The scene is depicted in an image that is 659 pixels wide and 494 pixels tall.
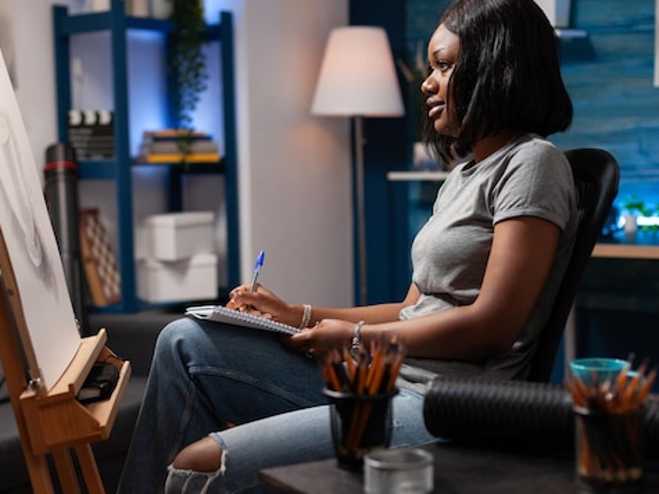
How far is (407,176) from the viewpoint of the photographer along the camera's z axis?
15.3ft

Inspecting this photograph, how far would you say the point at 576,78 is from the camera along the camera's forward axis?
4.43 meters

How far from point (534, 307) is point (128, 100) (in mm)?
2471

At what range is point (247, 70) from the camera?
443 centimetres

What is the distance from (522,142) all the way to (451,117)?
146mm

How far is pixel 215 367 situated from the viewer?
75.5 inches

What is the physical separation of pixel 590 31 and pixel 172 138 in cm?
165

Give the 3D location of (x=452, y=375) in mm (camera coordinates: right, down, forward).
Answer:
(201, 209, 1864)

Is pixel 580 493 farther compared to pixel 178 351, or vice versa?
pixel 178 351

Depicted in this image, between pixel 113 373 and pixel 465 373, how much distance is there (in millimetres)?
700

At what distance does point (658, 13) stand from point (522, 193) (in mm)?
2677

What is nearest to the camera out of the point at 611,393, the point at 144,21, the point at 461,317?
the point at 611,393

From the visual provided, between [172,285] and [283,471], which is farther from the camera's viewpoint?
[172,285]

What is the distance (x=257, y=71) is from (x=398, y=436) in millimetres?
2979

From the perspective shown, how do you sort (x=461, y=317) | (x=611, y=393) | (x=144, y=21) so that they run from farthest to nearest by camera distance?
1. (x=144, y=21)
2. (x=461, y=317)
3. (x=611, y=393)

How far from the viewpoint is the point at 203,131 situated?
453 centimetres

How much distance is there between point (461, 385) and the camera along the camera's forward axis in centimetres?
149

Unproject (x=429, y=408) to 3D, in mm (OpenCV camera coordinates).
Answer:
(130, 211, 1488)

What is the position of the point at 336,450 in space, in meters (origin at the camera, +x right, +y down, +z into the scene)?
(0.01, 0.25, 1.39)

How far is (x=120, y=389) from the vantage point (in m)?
2.11

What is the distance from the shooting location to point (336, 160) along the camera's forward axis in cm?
499

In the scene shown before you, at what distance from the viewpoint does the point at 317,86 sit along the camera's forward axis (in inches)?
188

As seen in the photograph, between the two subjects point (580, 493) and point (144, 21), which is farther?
point (144, 21)
